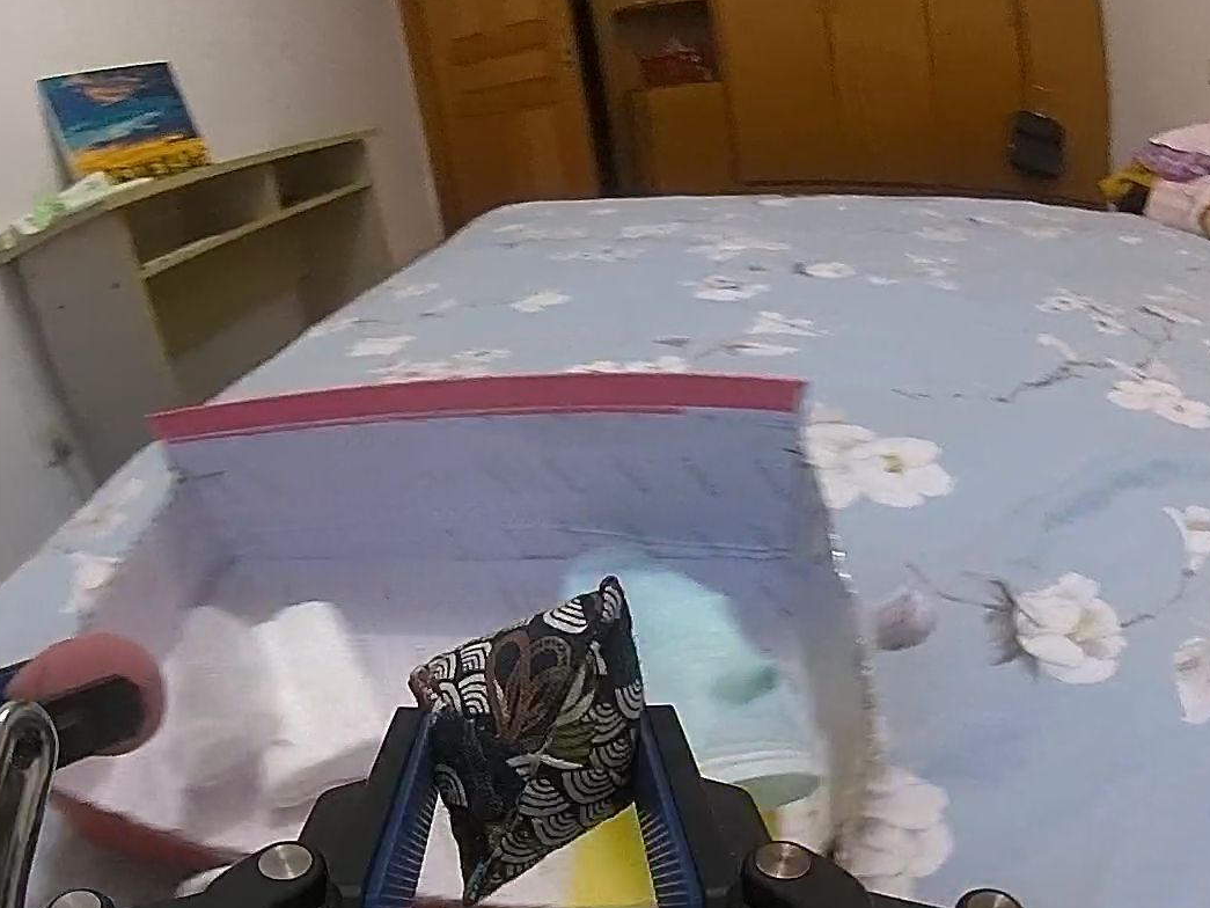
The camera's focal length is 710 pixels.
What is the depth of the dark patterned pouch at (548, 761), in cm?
11.6
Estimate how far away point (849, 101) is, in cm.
211.7
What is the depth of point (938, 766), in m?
0.20
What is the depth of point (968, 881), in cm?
16.6
